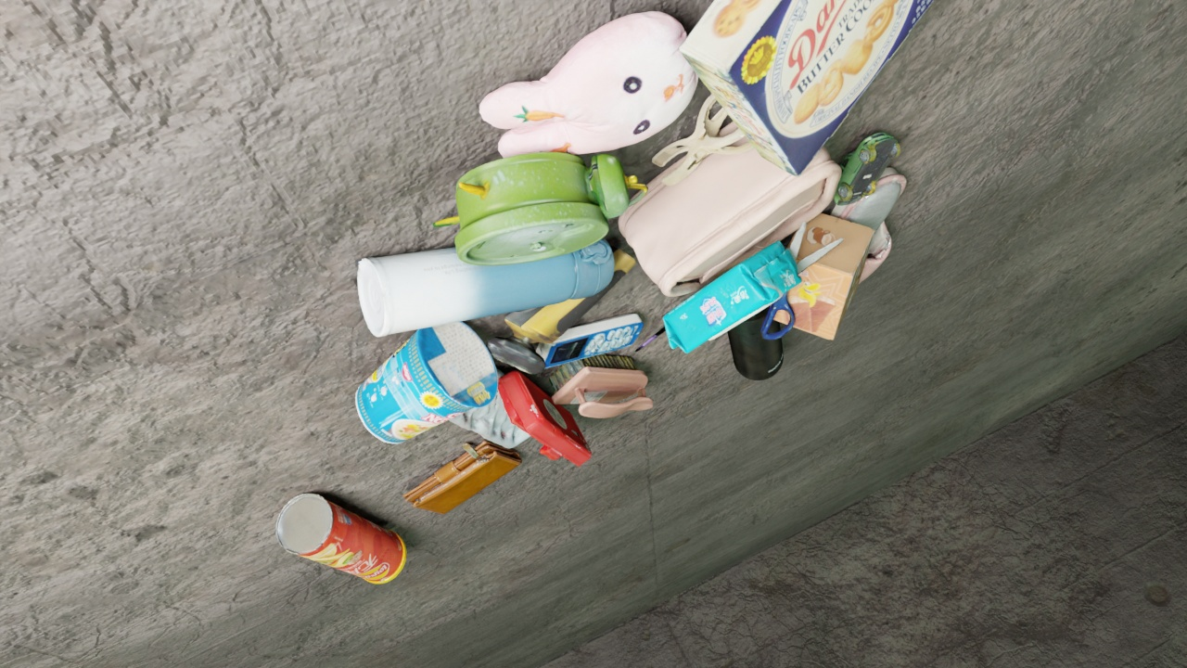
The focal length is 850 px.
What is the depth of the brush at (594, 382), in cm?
101.3
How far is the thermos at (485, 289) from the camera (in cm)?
72.4
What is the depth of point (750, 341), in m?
1.016
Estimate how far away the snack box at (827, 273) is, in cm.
94.0
